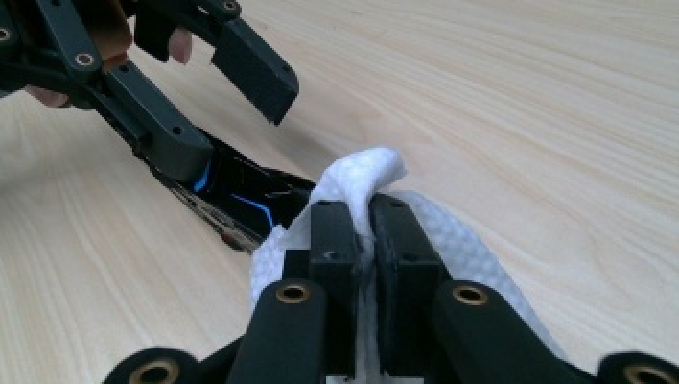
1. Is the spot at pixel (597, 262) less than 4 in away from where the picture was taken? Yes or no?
no
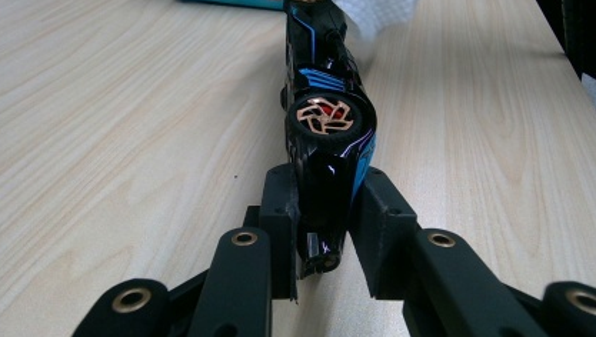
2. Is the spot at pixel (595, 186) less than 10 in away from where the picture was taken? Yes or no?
yes
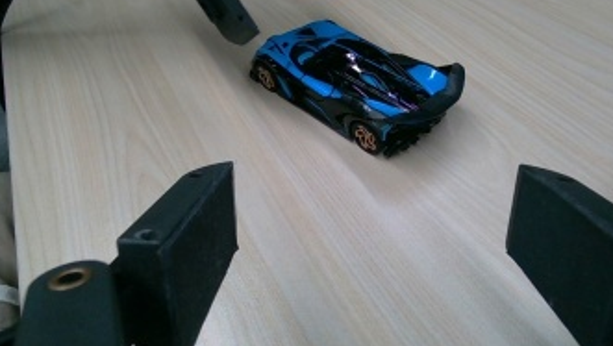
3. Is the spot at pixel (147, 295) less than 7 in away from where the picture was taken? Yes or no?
yes
